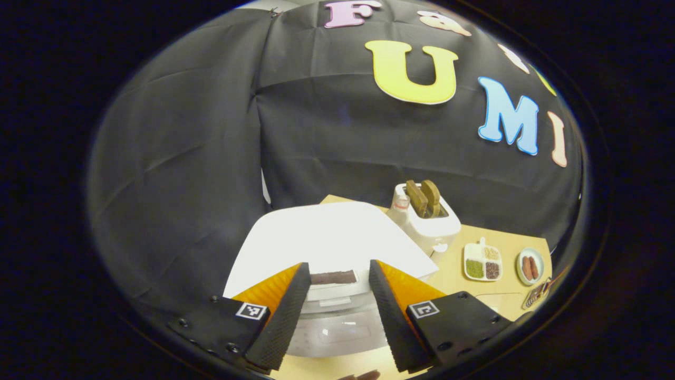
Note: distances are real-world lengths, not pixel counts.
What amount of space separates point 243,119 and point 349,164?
542mm

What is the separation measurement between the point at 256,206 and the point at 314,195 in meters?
0.319

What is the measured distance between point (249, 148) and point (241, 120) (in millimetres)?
158

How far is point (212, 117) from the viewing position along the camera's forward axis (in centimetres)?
47.2

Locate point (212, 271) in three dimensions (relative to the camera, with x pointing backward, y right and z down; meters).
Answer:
(-0.568, -0.623, 0.437)

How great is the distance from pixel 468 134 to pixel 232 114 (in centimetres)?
94.7

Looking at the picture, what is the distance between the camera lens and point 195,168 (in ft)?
1.550

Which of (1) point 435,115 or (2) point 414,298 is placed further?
(1) point 435,115

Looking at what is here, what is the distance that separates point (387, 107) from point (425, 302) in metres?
0.614

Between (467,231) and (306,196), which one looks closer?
(467,231)

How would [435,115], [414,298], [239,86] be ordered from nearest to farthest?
1. [414,298]
2. [435,115]
3. [239,86]

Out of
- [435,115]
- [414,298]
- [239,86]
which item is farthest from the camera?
[239,86]

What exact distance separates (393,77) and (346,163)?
1.410 ft

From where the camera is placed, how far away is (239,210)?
709 millimetres

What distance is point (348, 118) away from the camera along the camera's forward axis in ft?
1.874

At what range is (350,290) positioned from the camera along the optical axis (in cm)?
13.0

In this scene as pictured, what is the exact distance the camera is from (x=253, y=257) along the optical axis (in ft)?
0.582

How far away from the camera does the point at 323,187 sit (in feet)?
2.522

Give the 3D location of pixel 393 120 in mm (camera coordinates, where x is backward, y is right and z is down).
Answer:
(-522, 196, -296)

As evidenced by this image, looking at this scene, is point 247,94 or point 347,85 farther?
point 247,94

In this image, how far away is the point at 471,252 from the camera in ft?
1.282

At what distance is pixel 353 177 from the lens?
2.267ft

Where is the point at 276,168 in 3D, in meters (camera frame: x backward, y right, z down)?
(-0.802, -0.312, -0.144)
